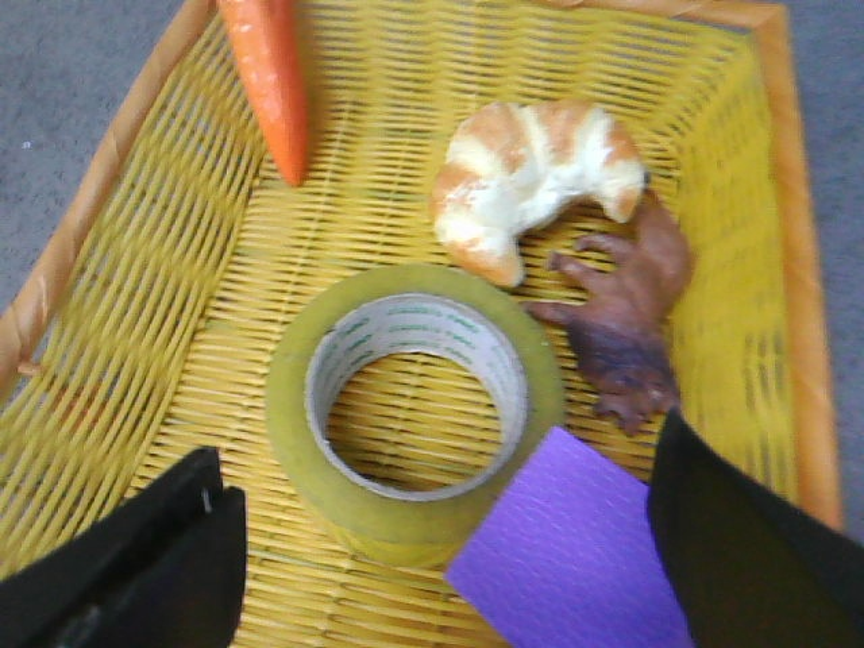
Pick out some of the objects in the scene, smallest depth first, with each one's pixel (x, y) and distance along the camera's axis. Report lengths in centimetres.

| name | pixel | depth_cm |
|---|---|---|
| purple block | [567, 556] | 19.5 |
| yellow tape roll | [456, 315] | 27.1 |
| brown toy animal | [616, 338] | 27.7 |
| yellow woven basket | [145, 332] | 29.5 |
| croissant | [509, 170] | 29.6 |
| orange carrot | [261, 33] | 31.4 |

